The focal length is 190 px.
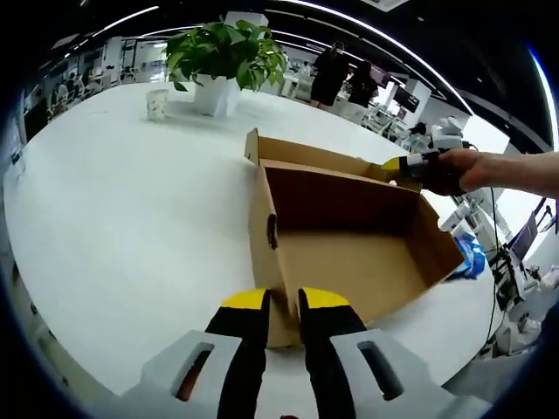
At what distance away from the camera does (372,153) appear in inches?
24.97

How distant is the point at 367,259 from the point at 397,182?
20.1 centimetres

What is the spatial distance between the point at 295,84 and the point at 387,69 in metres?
5.167

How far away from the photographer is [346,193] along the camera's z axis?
228mm

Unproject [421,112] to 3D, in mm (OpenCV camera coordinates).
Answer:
(4877, -3465, 4644)

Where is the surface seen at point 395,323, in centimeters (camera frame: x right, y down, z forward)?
(14.6, 15.4, 17.9)

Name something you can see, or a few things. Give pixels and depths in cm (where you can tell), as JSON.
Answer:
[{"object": "potted plant", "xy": [223, 61], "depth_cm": 31.9}, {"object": "table", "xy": [113, 218]}, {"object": "paper cup", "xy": [156, 105], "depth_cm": 34.7}, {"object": "lid", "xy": [314, 155], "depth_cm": 35.2}, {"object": "brown cardboard shoe box", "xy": [349, 252], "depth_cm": 23.3}]

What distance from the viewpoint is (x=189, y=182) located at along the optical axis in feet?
0.841

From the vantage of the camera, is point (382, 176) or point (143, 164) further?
point (382, 176)

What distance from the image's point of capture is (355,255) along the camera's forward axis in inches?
9.13

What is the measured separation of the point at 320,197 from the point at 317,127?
50.7cm

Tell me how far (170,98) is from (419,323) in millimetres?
991

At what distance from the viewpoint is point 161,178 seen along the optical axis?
9.61 inches

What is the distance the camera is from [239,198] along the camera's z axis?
0.867 ft

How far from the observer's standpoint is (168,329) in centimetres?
11.7

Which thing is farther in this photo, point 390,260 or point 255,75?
point 255,75

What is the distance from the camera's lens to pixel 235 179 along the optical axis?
29.2 cm

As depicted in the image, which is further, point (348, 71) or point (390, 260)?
point (348, 71)
